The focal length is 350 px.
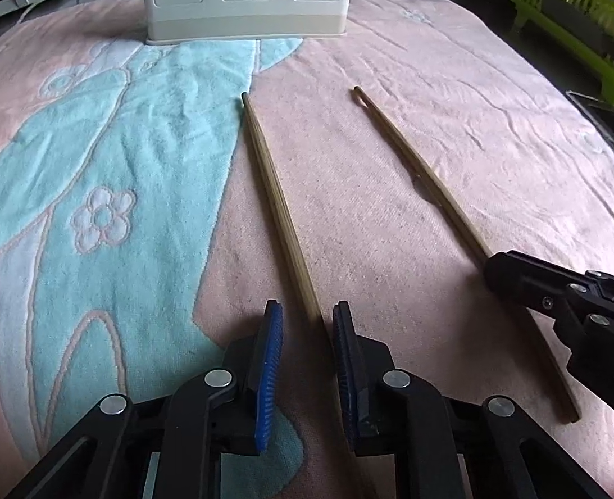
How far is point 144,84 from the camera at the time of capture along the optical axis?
21.5 centimetres

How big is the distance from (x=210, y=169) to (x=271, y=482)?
14.8 centimetres

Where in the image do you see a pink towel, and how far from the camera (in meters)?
(474, 98), 0.249 meters

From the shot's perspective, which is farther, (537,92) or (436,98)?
(537,92)

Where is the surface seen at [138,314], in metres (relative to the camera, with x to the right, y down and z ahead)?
(-0.068, 0.027, 0.127)

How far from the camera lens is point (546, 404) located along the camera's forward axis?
0.381 feet

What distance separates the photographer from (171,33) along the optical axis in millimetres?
253

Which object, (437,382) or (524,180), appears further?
(524,180)

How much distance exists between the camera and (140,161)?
0.172 meters

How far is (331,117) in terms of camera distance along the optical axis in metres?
0.207

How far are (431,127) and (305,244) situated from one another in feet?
0.430

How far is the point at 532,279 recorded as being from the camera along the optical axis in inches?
4.78

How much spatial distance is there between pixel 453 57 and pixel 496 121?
11.6 centimetres

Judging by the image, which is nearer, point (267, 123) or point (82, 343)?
point (82, 343)

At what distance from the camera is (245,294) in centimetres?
13.8

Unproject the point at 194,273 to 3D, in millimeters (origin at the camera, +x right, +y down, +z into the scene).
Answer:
(-47, 10, 140)

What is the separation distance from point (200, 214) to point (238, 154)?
0.044 metres

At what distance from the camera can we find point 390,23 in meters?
0.332
